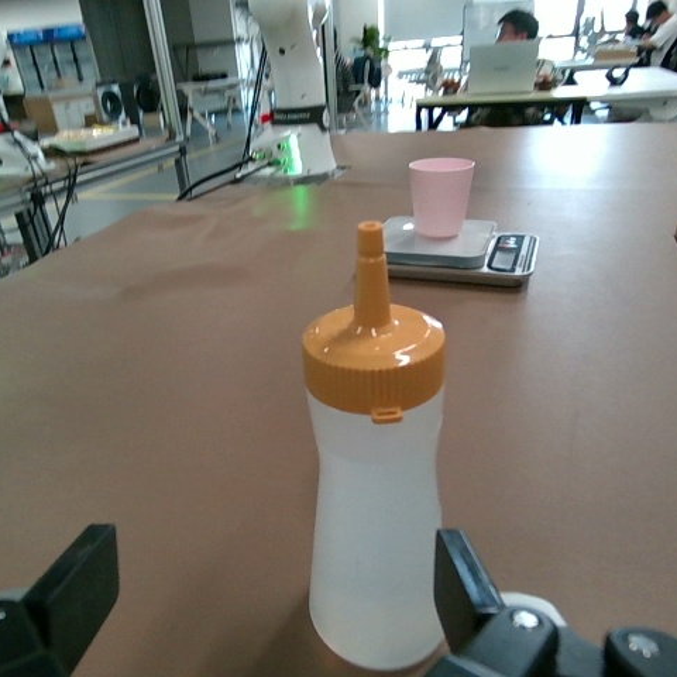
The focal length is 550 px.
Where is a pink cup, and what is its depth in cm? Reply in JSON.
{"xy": [440, 179], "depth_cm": 62.1}
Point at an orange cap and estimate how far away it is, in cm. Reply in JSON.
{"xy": [374, 353], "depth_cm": 18.6}
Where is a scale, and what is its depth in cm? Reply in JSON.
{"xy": [490, 257], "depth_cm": 64.7}
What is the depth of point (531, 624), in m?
0.102
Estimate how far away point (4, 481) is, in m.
0.383
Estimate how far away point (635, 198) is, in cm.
90.4
